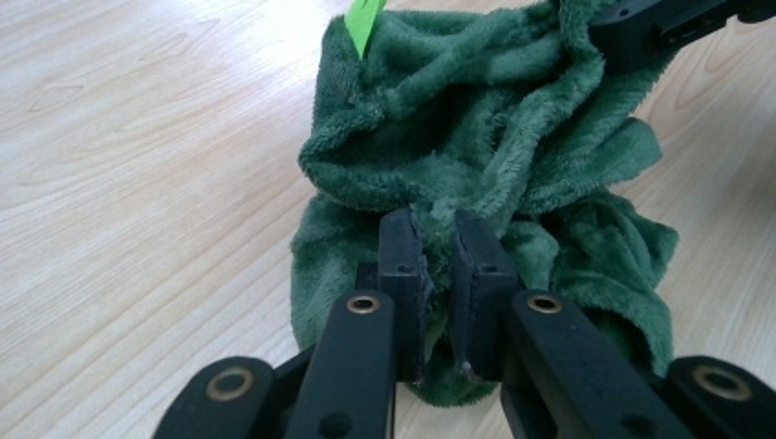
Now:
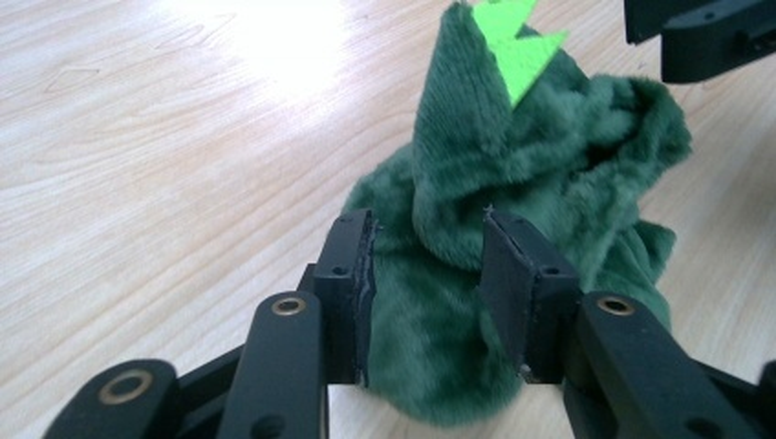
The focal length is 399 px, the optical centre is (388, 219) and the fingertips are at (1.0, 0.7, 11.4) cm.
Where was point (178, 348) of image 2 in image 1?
[167, 369]
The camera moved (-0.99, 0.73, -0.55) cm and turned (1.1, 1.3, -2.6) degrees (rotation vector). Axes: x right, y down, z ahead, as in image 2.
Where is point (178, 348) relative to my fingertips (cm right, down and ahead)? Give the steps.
In image 1: (167, 369)
Lens distortion: small
Corrected for the turn = (167, 369) rotated by (-1.1, -1.3, 2.6) degrees = (146, 369)
Parallax in x = 146 - 178 = -32 px
Pixels from centre = 146 - 388 = -242 px
Depth = (focal length * move right - pixels from centre * move ahead) / parallax = (399 * (-0.99) - (-242) * (-0.55)) / (-32) = (-395.01 - 133.1) / (-32) = -528.11 / (-32) = 16.5 cm
Right of the camera = (x - centre x) * depth / focal length = (178 - 388) * 16.5 / 399 = -8.7 cm
Down from the camera = (y - centre y) * depth / focal length = (348 - 219) * 16.5 / 399 = 5.3 cm
Offset = (right, down, depth) - fingertips = (-8.7, 5.3, 16.5) - (1.0, 0.7, 11.4) = (-9.7, 4.6, 5.1) cm
Is that point where the fingertips would close? no
